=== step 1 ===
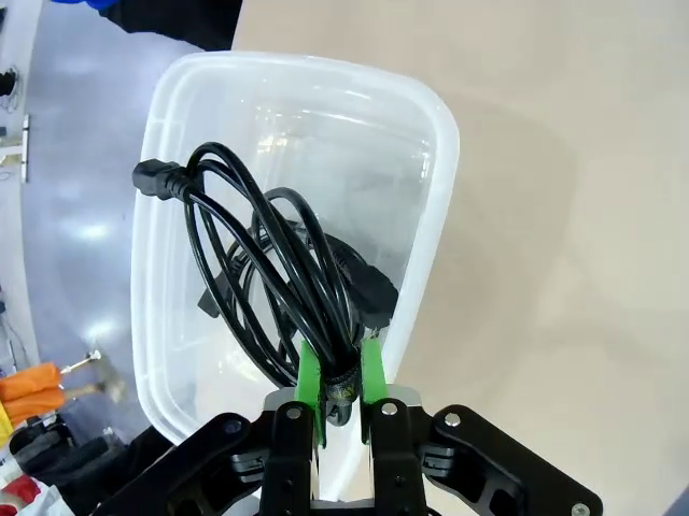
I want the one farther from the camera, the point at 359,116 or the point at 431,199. the point at 359,116
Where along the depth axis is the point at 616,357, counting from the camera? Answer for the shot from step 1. 10.5 inches.
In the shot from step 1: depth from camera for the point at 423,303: I'd say 12.7 inches.
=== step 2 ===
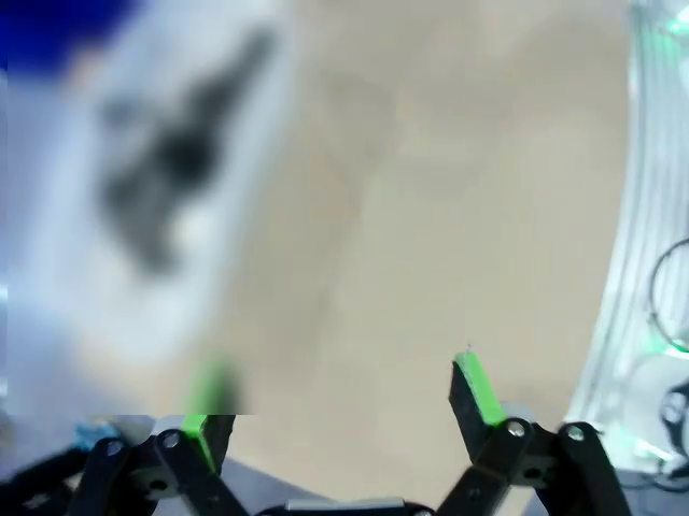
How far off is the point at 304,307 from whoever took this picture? It's about 15.4 inches away.
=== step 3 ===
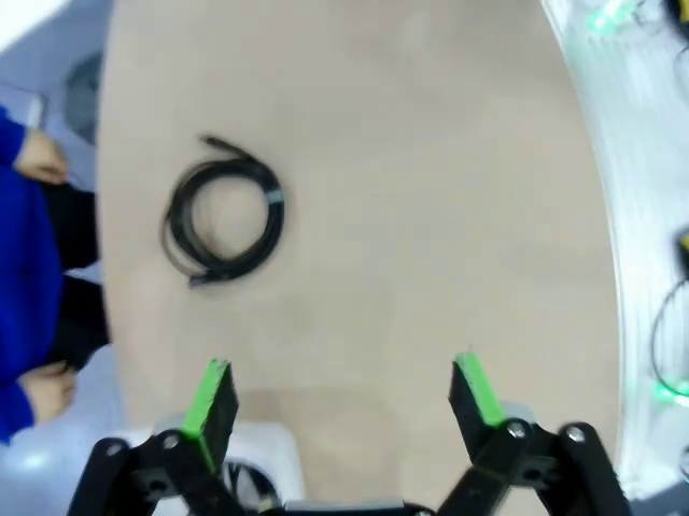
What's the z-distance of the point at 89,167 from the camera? 46.1 inches or so.
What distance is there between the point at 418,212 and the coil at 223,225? Straight line: 8.1 inches.
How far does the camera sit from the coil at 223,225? Roughly 16.0 inches from the viewpoint.
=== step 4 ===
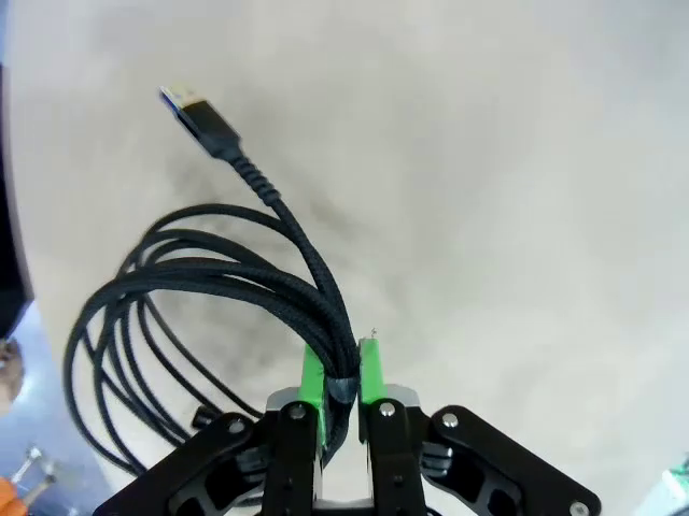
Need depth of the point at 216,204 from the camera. About 7.0 inches.
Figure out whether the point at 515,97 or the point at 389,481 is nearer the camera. It looks like the point at 389,481 is nearer.
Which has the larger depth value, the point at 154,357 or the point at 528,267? The point at 154,357 is further.
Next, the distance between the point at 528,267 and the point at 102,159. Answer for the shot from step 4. Best guess: 9.3 inches.
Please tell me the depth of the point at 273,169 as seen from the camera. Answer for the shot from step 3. Roughly 15.9 inches.
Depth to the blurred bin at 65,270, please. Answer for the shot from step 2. About 15.2 inches from the camera.
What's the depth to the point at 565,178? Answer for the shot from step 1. The depth is 10.1 inches.
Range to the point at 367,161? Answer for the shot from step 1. The depth is 11.9 inches.
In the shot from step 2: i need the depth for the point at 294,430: Around 15.1 inches.
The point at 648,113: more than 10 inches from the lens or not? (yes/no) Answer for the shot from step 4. no
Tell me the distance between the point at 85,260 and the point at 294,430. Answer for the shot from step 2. I'd say 12.8 inches.
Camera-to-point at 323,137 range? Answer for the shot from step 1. 12.2 inches, roughly.
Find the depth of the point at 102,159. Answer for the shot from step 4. It's roughly 6.9 inches from the lens.
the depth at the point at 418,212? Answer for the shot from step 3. 15.2 inches, roughly.
